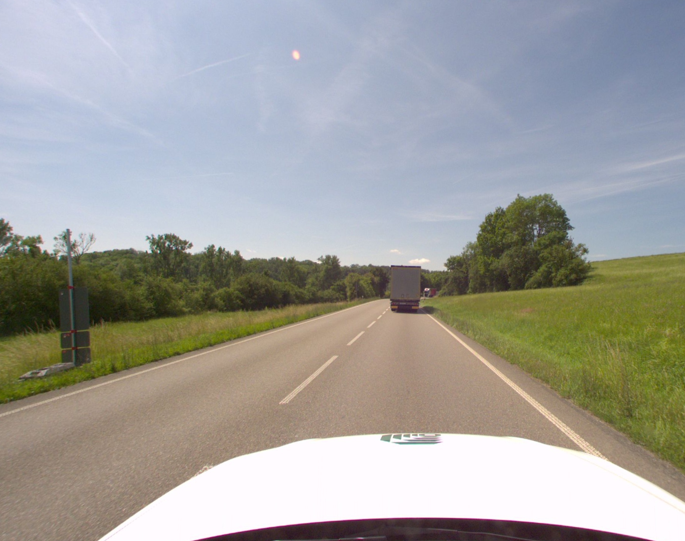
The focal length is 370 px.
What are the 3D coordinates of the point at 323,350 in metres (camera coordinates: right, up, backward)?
(-0.43, -2.11, -9.99)

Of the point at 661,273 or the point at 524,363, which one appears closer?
the point at 524,363

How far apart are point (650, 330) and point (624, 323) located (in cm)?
245

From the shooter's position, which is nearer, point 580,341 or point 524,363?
point 524,363

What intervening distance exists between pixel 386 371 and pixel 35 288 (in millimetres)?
38450

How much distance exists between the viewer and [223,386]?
648 centimetres

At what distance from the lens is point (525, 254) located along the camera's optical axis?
6082 cm

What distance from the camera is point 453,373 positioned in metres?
6.68

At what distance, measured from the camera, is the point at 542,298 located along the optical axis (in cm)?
2615

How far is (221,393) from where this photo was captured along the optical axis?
5.99m

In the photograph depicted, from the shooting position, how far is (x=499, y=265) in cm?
6442

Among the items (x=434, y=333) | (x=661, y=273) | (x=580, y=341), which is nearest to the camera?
(x=580, y=341)

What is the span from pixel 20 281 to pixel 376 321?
3095 centimetres

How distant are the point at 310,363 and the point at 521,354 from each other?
4.81 meters

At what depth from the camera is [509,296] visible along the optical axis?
3311cm

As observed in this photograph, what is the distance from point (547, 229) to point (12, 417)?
69.8m

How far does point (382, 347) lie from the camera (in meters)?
10.4

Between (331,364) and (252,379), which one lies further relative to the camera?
(331,364)

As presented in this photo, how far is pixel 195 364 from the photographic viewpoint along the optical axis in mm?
8672

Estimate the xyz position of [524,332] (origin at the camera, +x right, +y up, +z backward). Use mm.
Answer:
(7082, -2355, -13252)

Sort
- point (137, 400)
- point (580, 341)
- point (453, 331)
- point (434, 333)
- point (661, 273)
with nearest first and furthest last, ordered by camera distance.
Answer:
1. point (137, 400)
2. point (580, 341)
3. point (434, 333)
4. point (453, 331)
5. point (661, 273)

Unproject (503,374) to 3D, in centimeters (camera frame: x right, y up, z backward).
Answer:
(297, -188, -631)

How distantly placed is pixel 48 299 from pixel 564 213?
78956mm
